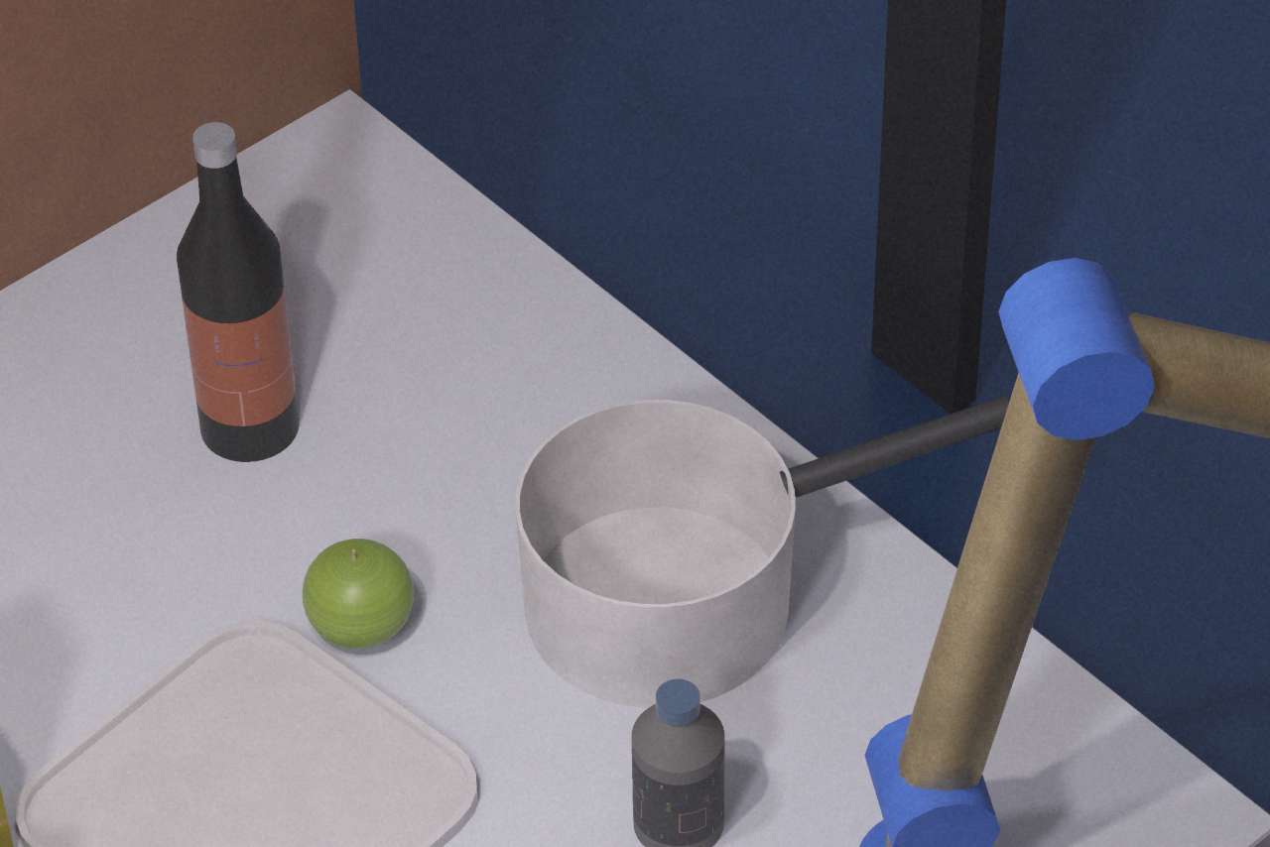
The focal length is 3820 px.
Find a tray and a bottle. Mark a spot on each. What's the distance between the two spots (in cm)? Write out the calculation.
Tray: at (252, 759), depth: about 271.0 cm
Bottle: at (678, 770), depth: about 257.8 cm
Offset in the image plane: about 30.1 cm
Depth offset = 271.0 - 257.8 = 13.2 cm
Total distance = sqrt(offset in the image plane^2 + depth offset^2) = sqrt(30.1^2 + 13.2^2) = 32.9 cm
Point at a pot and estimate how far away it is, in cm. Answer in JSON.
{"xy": [676, 541], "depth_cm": 284.6}
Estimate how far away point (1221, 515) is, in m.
4.040
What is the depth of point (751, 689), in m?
2.752
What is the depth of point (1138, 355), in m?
2.218
